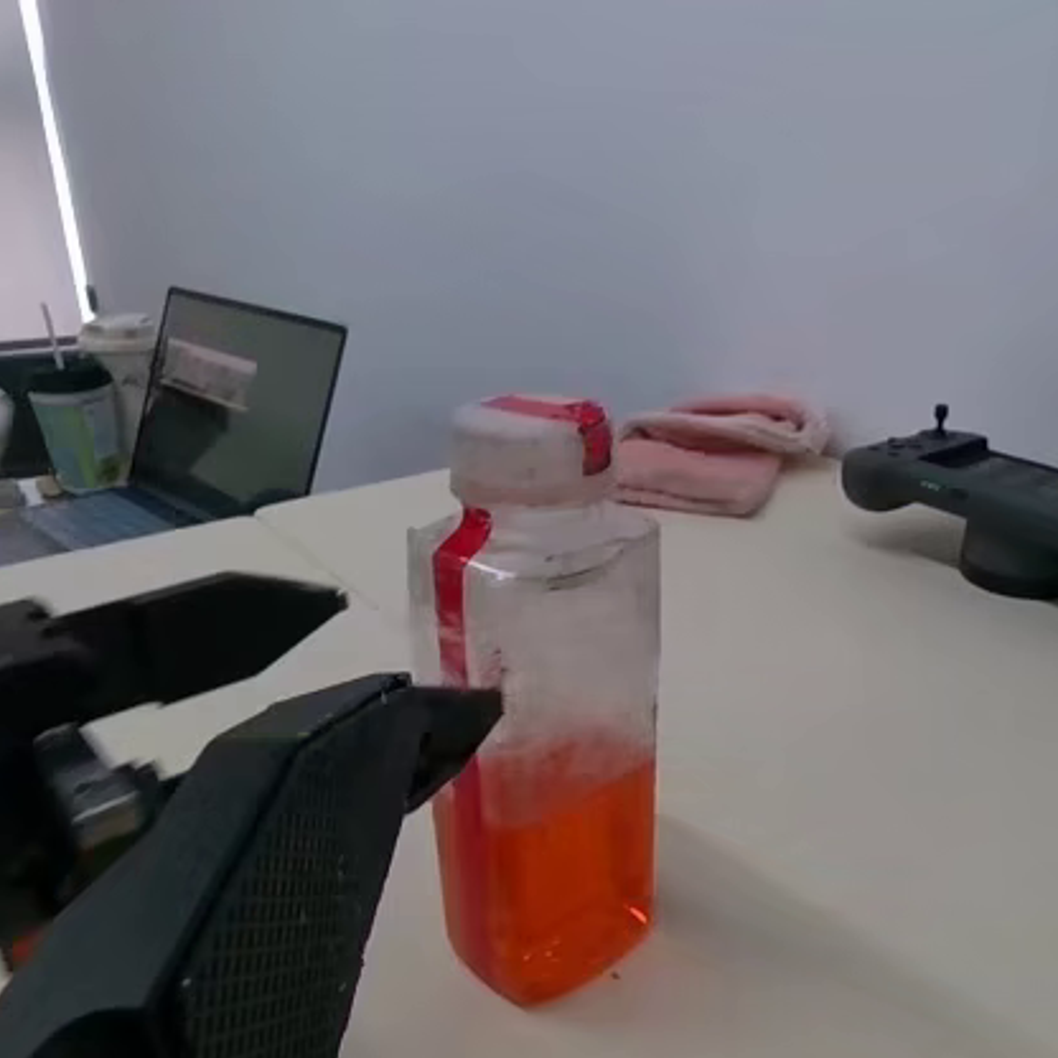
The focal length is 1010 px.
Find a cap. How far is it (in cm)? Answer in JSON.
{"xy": [525, 446], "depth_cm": 21.6}
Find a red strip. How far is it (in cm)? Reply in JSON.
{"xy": [451, 558], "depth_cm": 22.1}
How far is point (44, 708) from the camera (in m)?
0.179
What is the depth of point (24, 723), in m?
0.176
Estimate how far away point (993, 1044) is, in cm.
25.7
